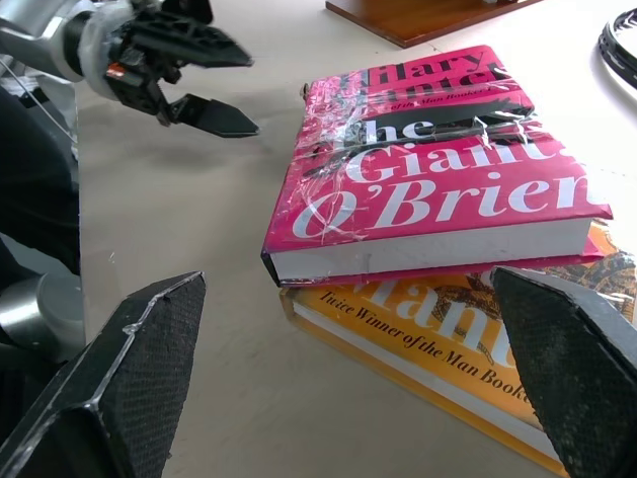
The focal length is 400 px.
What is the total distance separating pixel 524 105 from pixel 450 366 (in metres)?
0.15

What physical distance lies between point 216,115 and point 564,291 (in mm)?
303

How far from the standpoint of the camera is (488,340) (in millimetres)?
180

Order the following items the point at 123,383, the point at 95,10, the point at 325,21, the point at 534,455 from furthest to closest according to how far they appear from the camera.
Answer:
the point at 325,21
the point at 95,10
the point at 534,455
the point at 123,383

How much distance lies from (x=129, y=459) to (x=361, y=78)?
0.987ft

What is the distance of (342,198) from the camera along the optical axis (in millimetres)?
200

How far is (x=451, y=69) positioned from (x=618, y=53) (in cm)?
17.7

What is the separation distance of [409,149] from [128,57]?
8.09 inches

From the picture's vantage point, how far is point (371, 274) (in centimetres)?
19.3

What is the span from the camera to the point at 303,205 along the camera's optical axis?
0.20 m

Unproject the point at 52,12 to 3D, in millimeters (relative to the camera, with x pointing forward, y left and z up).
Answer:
(276, 188, 160)

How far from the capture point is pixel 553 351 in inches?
3.01

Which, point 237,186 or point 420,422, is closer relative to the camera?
point 420,422

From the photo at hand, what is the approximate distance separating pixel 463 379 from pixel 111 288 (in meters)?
0.20

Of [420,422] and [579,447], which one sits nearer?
[579,447]

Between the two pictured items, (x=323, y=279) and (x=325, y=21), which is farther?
(x=325, y=21)

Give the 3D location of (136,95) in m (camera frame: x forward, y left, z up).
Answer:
(0.287, 0.133, 0.104)

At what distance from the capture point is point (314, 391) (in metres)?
0.19

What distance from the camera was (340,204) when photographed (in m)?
0.20

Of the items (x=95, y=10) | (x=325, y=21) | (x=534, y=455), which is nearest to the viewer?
(x=534, y=455)

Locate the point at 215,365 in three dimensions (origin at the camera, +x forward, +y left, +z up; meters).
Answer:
(0.200, 0.052, -0.063)

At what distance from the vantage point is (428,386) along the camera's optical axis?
0.589ft

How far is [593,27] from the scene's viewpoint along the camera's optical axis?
0.40m
